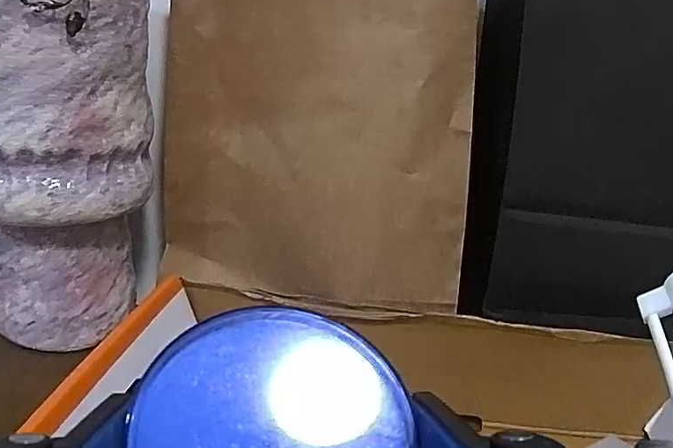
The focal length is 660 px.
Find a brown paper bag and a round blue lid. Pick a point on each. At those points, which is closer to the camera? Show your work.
Brown paper bag: at (319, 84), depth ≈ 39.6 cm
Round blue lid: at (269, 442), depth ≈ 12.7 cm
Compare the depths: 12.7 < 39.6
Answer: round blue lid
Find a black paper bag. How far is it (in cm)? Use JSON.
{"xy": [661, 72], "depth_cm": 33.2}
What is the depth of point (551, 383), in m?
0.349
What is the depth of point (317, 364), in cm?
13.5
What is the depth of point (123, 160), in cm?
39.3
